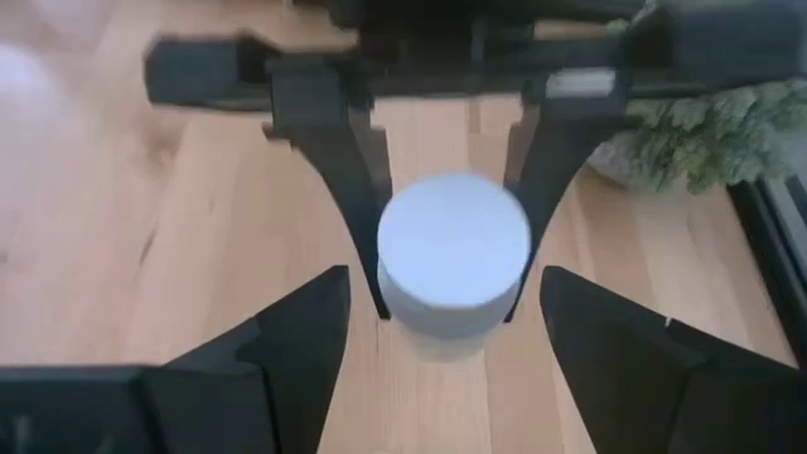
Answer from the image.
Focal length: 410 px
**Question:** from the fingertips, is the plant under 100 mm away
**Answer:** No

